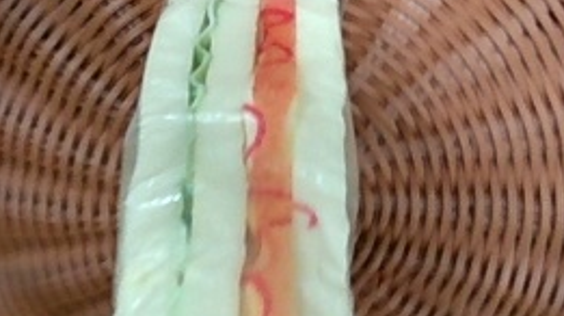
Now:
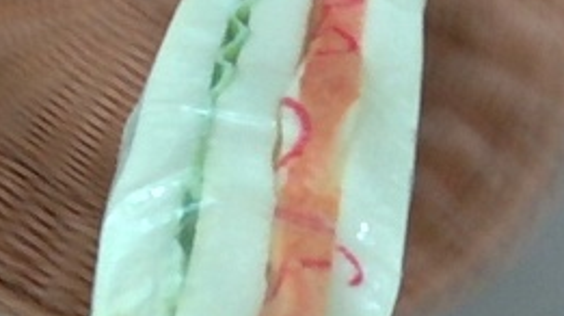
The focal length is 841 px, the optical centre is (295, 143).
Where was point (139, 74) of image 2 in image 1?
hidden
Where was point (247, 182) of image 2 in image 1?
moved
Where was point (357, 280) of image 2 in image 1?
moved
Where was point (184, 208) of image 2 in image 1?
moved
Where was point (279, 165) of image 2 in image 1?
moved
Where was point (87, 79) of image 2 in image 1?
out of view
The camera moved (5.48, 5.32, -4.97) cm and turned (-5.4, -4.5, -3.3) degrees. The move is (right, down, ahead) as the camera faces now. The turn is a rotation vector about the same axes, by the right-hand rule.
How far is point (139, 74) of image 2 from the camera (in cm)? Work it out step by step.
In image 1: hidden, so can't triangulate
Depth by eye ≈ 33.4 cm
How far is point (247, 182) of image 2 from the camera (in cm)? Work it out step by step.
In image 1: it moved, so can't triangulate
Depth by eye ≈ 13.3 cm
